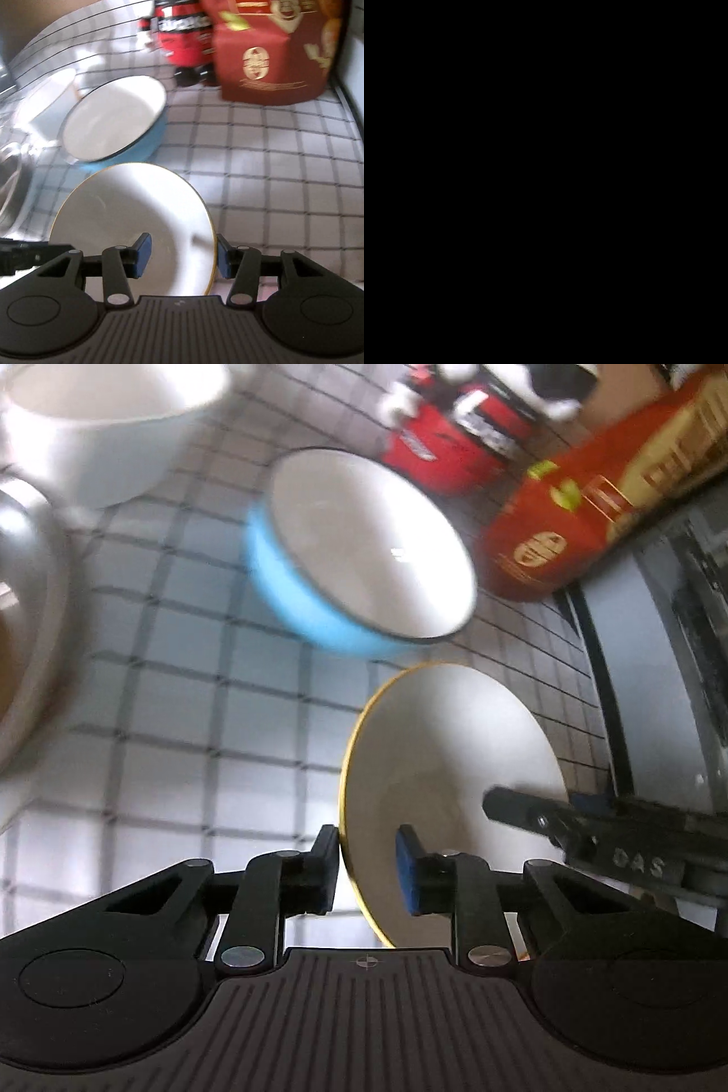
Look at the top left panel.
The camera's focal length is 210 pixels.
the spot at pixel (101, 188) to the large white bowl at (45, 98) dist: 33.5 centimeters
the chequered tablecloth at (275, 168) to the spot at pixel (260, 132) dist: 5.9 centimeters
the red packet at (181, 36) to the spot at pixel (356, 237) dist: 33.6 centimeters
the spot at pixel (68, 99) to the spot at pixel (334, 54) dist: 43.6 centimeters
